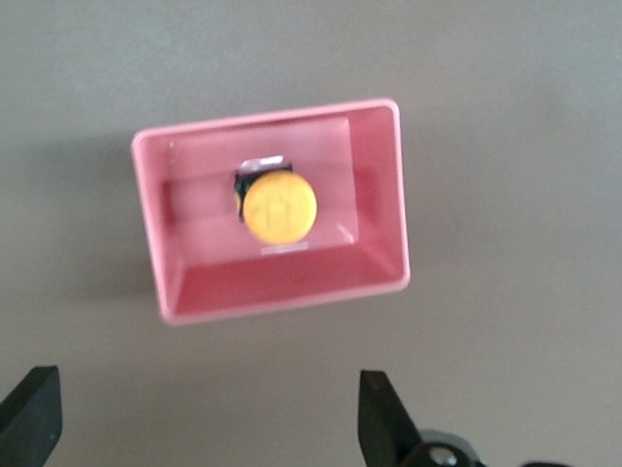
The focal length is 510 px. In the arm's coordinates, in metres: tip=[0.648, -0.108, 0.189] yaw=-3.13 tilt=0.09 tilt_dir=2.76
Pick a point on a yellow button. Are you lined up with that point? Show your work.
Yellow button: pixel (280, 209)
Where the gripper would land: (207, 244)
Gap right in the picture ≈ 0.038 m
Gap up in the picture ≈ 0.038 m
Picture right, in the arm's axes = (cos(yaw), sin(yaw)) = (cos(-3.13), sin(-3.13)) = (-1.000, -0.012)
Picture up, in the arm's axes = (-sin(yaw), cos(yaw)) = (0.012, -1.000)
Move = gap right × picture right + gap up × picture up = 0.038 × (-1.000, -0.012) + 0.038 × (0.012, -1.000) = (-0.038, -0.038) m
Goal = tip + move = (0.648, -0.108) + (-0.038, -0.038) = (0.610, -0.146) m
Distance to move = √((-0.038)² + (-0.038)²) = 0.054 m
Lined up (within 0.02 m)? 0.054 ≥ 0.02, so no
